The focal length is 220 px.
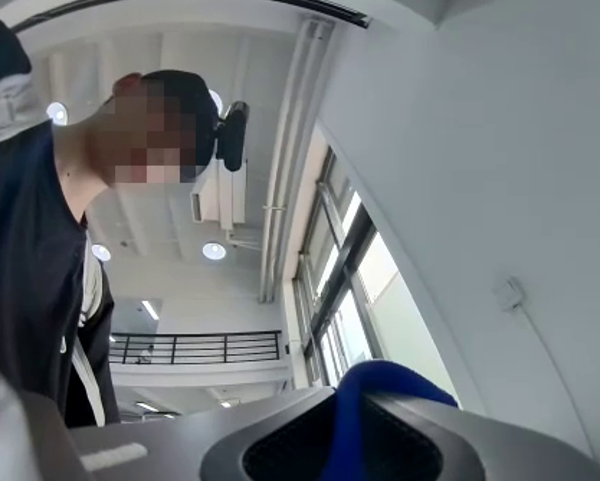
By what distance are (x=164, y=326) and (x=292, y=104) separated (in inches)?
214.21

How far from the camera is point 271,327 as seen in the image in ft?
18.294

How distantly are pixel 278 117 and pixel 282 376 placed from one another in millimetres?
5360

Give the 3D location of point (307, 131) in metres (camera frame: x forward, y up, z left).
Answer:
(3.245, 1.628, -0.063)

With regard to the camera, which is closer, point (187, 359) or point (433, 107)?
point (433, 107)

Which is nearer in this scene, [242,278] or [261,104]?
[261,104]

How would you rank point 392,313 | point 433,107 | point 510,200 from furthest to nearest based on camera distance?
point 392,313 > point 433,107 > point 510,200

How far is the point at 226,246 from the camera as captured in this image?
5512mm

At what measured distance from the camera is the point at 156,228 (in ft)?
15.599

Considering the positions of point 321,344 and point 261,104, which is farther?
point 261,104

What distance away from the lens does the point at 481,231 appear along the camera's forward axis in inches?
22.49

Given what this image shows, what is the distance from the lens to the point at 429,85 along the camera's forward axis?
844mm

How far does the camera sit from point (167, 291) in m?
5.341

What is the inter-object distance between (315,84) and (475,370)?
348.8cm

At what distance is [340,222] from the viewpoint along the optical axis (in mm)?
2761

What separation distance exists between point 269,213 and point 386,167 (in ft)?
10.970

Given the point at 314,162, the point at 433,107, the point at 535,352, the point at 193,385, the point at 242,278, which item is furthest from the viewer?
the point at 242,278

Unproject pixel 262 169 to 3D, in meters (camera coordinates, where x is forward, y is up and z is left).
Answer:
(4.327, 1.373, 0.736)

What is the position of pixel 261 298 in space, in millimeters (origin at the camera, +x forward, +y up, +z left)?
(6164, -1625, 1140)

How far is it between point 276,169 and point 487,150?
3.424 metres

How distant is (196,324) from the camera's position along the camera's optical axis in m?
5.219

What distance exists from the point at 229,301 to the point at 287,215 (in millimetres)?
3109

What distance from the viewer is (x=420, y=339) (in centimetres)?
113.9
